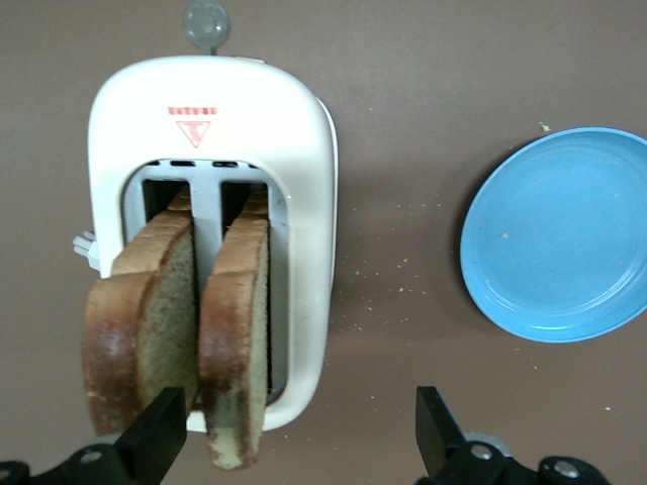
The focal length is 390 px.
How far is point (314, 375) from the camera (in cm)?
23.9
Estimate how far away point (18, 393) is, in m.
0.428
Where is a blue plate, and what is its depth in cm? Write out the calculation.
Location: (553, 239)
Edge pixels: (553, 134), (553, 342)
Size in pixels = 342 - 134 = 208 px
Actual size ~ 19.2 cm
Depth = focal length * actual size / size in pixels = 390 * 19.2 / 208 = 36.0 cm
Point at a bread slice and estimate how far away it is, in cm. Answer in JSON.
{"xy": [235, 295], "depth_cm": 14.9}
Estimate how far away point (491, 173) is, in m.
0.353
